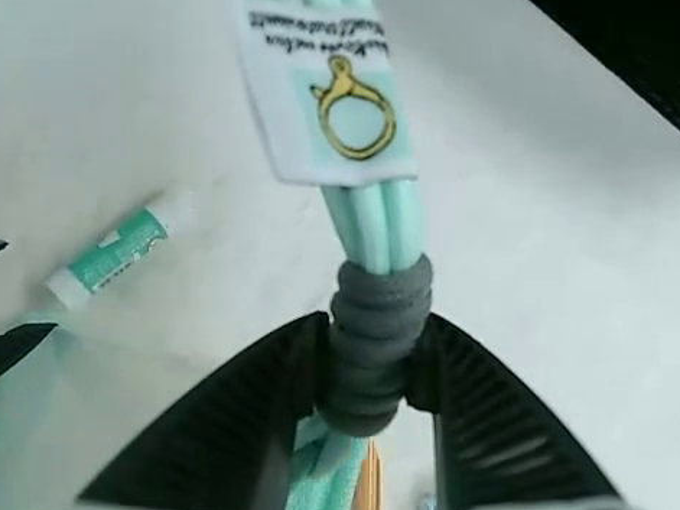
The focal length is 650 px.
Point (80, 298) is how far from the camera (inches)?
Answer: The distance from the camera to point (80, 298) is 13.5 inches.
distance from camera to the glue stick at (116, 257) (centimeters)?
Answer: The range from the camera to the glue stick at (116, 257) is 34.5 centimeters.
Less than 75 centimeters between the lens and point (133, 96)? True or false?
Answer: True.
